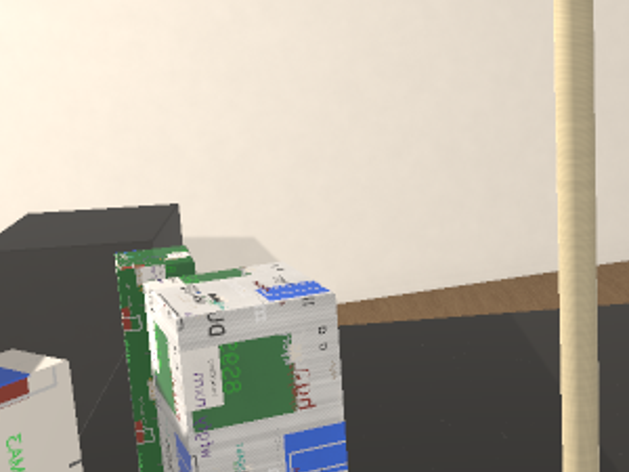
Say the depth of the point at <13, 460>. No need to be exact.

45 cm.

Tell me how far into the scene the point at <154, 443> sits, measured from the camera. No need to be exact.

55 cm.

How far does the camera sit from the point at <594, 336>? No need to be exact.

56 cm.

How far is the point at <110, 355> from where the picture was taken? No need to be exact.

240 cm.

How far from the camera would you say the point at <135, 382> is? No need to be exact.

54 cm.

